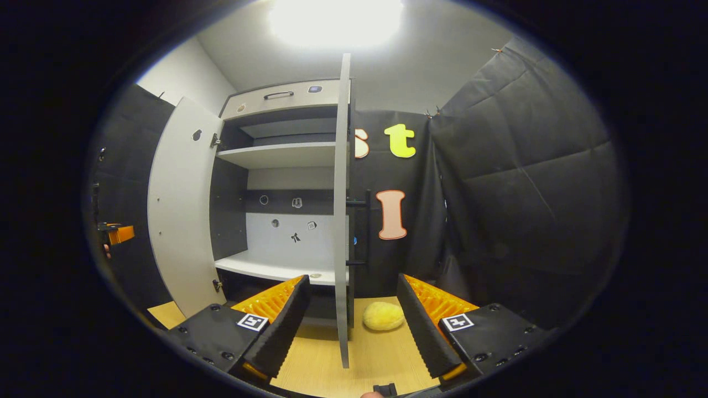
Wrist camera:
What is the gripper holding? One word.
Nothing
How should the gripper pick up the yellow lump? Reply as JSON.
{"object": "yellow lump", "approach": "open the jaws and straddle it", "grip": "close gently around its sides", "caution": "avoid hitting the cabinet door beside it"}
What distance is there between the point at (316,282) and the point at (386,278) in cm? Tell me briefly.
Somewhere around 55.9 cm.
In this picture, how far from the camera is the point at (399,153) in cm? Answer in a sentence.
I'd estimate 96.6 cm.
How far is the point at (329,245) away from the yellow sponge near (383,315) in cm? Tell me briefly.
~39.5 cm
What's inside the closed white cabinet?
The cabinet isn't closed; its doors are open, showing mostly empty shelves with a few small dark shapes on the back panel.
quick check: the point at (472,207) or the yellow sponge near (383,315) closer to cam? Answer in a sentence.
The yellow sponge near (383,315) is the nearer one.
